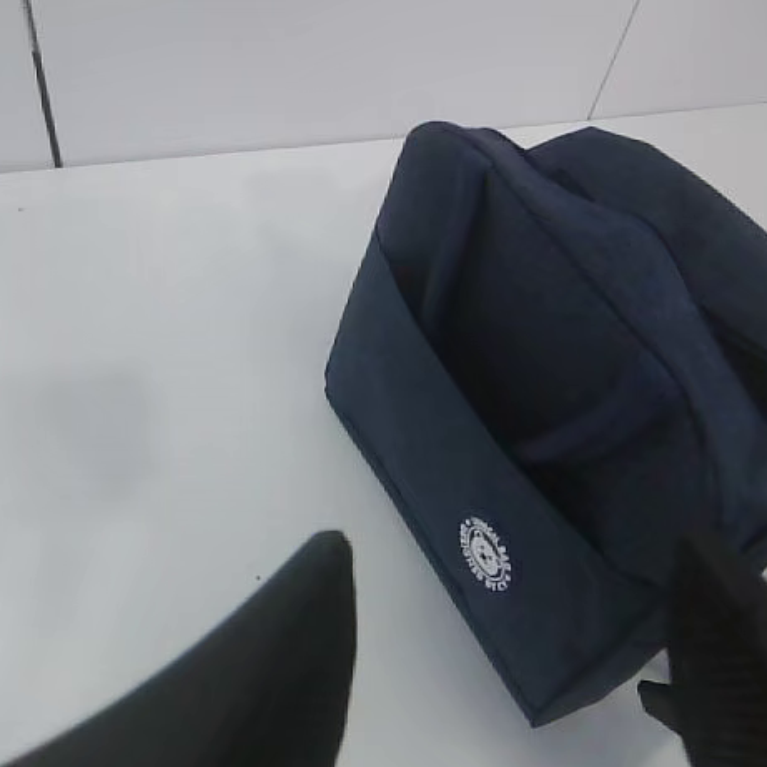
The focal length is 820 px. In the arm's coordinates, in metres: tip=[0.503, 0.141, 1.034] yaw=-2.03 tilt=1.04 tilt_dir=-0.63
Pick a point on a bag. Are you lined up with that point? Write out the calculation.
Bag: pixel (584, 366)
Going straight down, the gripper lands: below the picture
Gap right in the picture ≈ 0.054 m
Gap up in the picture ≈ 0.121 m
Picture right, in the arm's axes = (cos(yaw), sin(yaw)) = (cos(-2.03), sin(-2.03)) = (-0.443, -0.896)
Picture up, in the arm's axes = (-sin(yaw), cos(yaw)) = (0.896, -0.443)
Move = gap right × picture right + gap up × picture up = 0.054 × (-0.443, -0.896) + 0.121 × (0.896, -0.443) = (0.084, -0.102) m
New position = tip + move = (0.503, 0.141) + (0.084, -0.102) = (0.587, 0.039) m
Distance to move = √(0.084² + (-0.102)²) = 0.132 m
Lined up (within 0.02 m)? 0.132 ≥ 0.02, so no
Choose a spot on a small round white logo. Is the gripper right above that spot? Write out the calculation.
Small round white logo: pixel (481, 544)
Going straight down, the gripper lands: below the picture
Gap right in the picture ≈ 0.047 m
Gap up in the picture ≈ 0.105 m
Picture right, in the arm's axes = (cos(yaw), sin(yaw)) = (cos(-2.03), sin(-2.03)) = (-0.443, -0.896)
Picture up, in the arm's axes = (-sin(yaw), cos(yaw)) = (0.896, -0.443)
Move = gap right × picture right + gap up × picture up = 0.047 × (-0.443, -0.896) + 0.105 × (0.896, -0.443) = (0.073, -0.089) m
New position = tip + move = (0.503, 0.141) + (0.073, -0.089) = (0.576, 0.052) m
Distance to move = √(0.073² + (-0.089)²) = 0.115 m
Lined up (within 0.02 m)? 0.115 ≥ 0.02, so no
